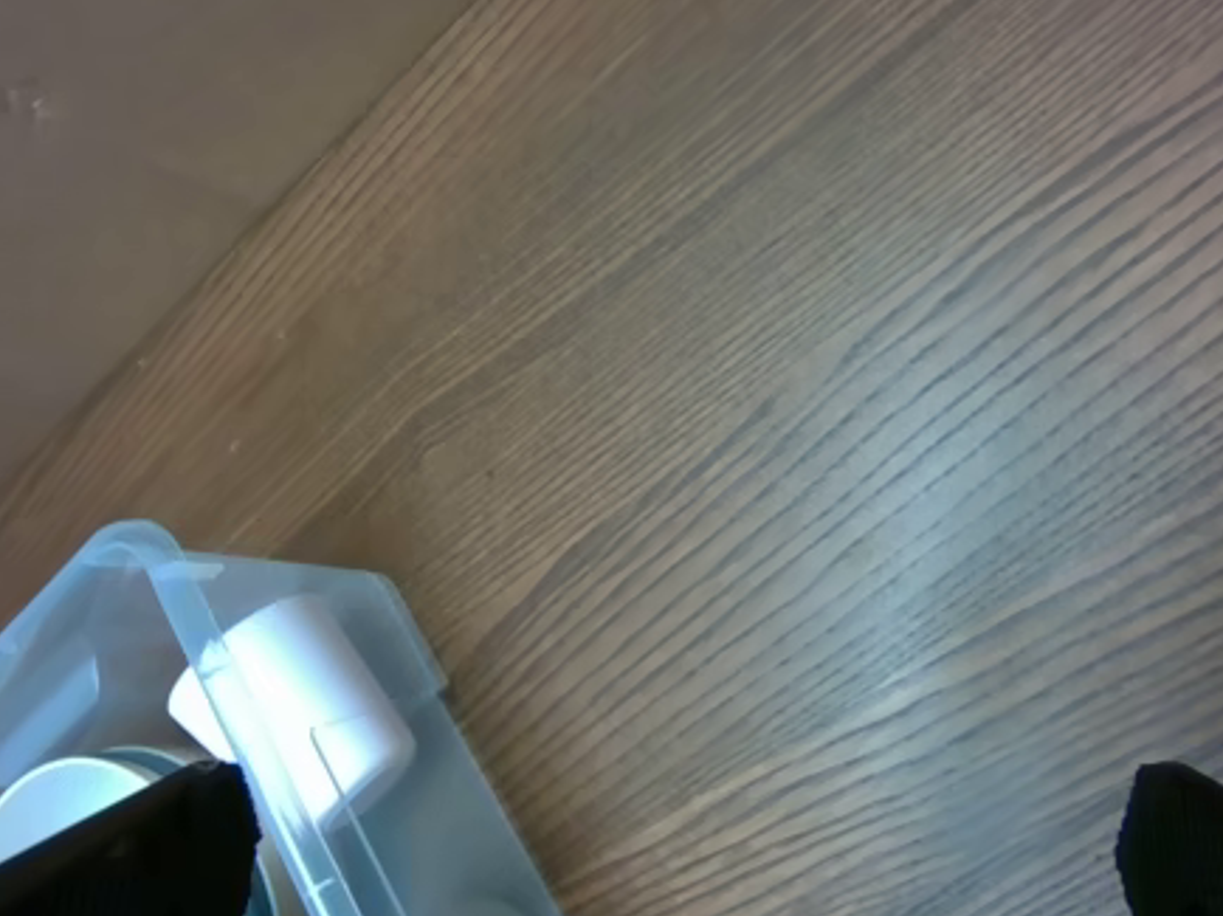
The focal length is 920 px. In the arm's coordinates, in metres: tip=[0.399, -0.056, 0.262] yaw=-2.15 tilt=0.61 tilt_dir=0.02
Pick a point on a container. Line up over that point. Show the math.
Container: pixel (57, 694)
Spot straight below the gripper: (939, 617)
Error right in the image ≈ -0.352 m
Error up in the image ≈ -0.037 m
Image right, in the arm's axes = (cos(yaw), sin(yaw)) = (cos(-2.15), sin(-2.15)) = (-0.547, -0.837)
Image up, in the arm's axes = (-sin(yaw), cos(yaw)) = (0.837, -0.547)
Move = error right · image right + error up · image up = -0.352 · (-0.547, -0.837) + (-0.037) · (0.837, -0.547) = (0.162, 0.315) m
New position = tip + move = (0.399, -0.056) + (0.162, 0.315) = (0.561, 0.259) m
Length of the move = √(0.162² + 0.315²) = 0.354 m
Lined up before moving (within 0.02 m)? 0.354 ≥ 0.02, so no
